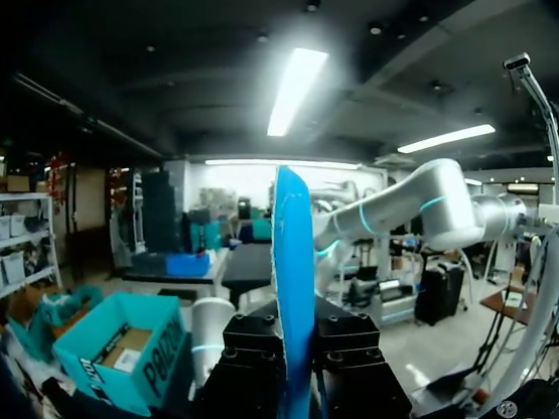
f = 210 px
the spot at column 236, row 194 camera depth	553cm
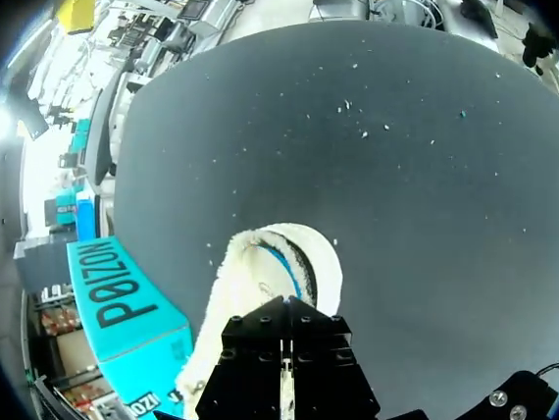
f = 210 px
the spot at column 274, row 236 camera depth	11cm
